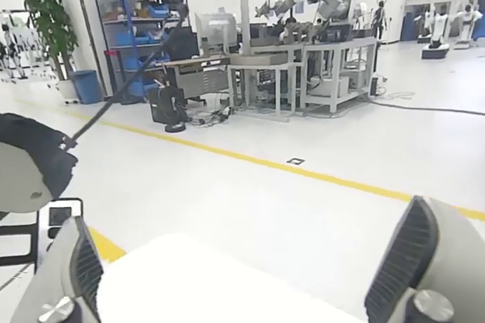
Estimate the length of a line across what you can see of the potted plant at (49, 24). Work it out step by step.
Physical size ≈ 49.6 cm
Opposite edges: (36, 31), (68, 16)
Size in the image = √((68 - 36)² + (31 - 16)²) = 35 px
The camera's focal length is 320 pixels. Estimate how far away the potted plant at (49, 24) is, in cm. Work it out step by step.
Distance from the camera = focal length × physical size / size in the image = 320 × 49.6 / 35 = 453.5 cm
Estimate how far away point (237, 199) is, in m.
2.16
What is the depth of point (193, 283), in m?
0.51
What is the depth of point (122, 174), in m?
2.62
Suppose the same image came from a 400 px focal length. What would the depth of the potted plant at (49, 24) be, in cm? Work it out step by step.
Distance from the camera = focal length × physical size / size in the image = 400 × 49.6 / 35 = 566.9 cm
